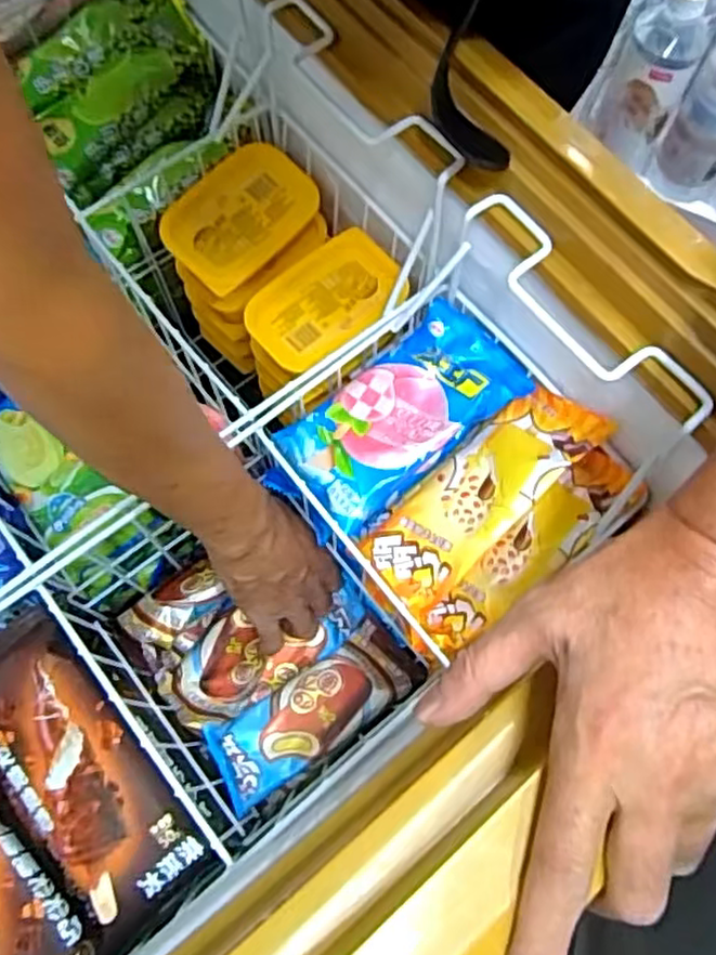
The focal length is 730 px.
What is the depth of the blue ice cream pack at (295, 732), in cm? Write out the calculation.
Opposite edges: (218, 772), (397, 651)
True span ≈ 17.6 cm
Span in pixels = √((397 − 218)² + (772 − 651)²) = 216 px
Depth = focal length × true span / span in pixels = 730 × 17.6 / 216 = 59.5 cm
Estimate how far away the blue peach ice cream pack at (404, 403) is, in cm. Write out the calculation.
Opposite edges: (309, 491), (495, 336)
True span ≈ 17.5 cm
Span in pixels = √((495 − 309)² + (491 − 336)²) = 242 px
Depth = focal length × true span / span in pixels = 730 × 17.5 / 242 = 52.8 cm
